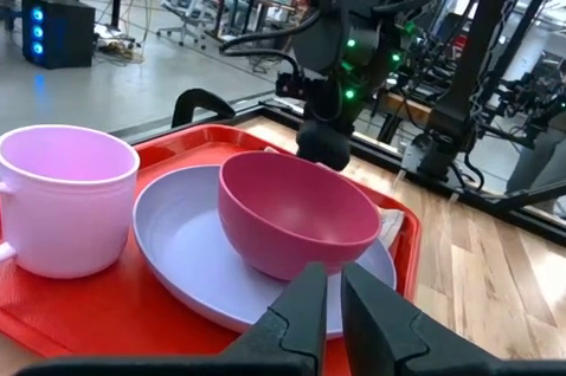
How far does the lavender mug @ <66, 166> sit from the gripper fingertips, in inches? roughly 11.0 inches
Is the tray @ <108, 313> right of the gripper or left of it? left
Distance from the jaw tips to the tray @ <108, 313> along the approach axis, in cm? roughly 13.9 centimeters
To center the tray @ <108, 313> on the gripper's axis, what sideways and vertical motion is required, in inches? 5.9 inches to the left; 4.1 inches down
